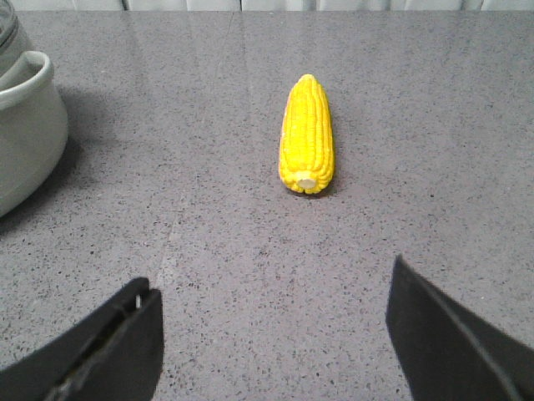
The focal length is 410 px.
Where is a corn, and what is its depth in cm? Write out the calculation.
Pixel: (306, 146)
Edges: (281, 134), (331, 134)
Size in the image = 331 - 281 = 50 px
Physical size ≈ 4.8 cm
Distance = focal length · physical size / size in the image = 410 · 4.8 / 50 = 39.4 cm
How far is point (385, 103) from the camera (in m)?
0.492
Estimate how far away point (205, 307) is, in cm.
31.3
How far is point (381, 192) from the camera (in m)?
0.391
